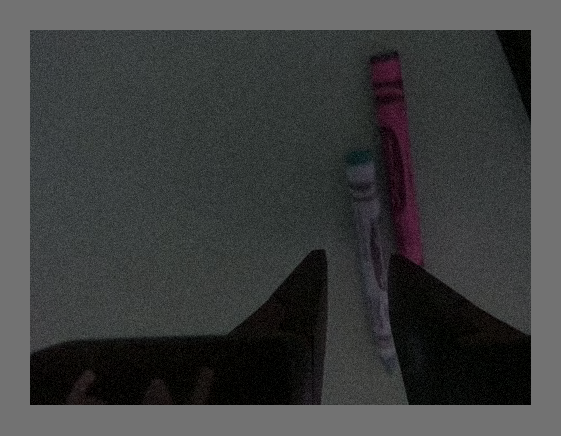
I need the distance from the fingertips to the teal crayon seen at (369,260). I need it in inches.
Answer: 0.9
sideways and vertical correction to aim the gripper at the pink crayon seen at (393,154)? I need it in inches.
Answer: right: 0.5; up: 1.3
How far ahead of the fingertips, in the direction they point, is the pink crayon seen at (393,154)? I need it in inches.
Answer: 0.9
